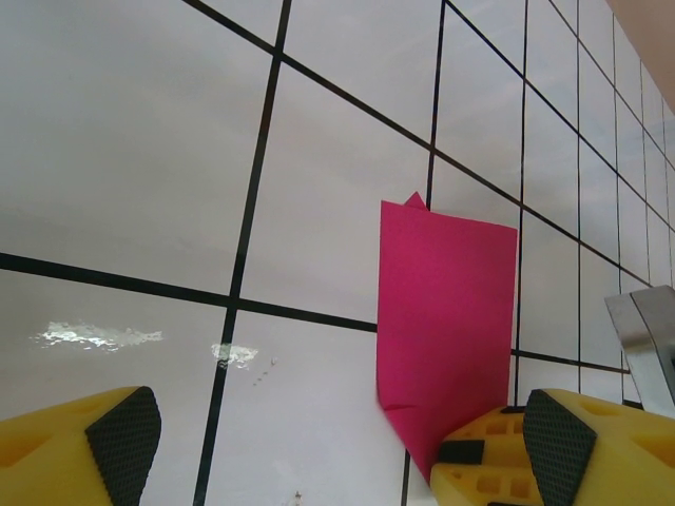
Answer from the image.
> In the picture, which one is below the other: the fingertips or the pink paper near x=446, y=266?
The fingertips.
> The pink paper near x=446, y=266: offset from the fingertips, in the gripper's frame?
Right by 5.7 centimeters, down by 3.2 centimeters, forward by 12.9 centimeters.
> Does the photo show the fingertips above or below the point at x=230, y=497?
Above.
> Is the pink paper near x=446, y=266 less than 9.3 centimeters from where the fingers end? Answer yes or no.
No.
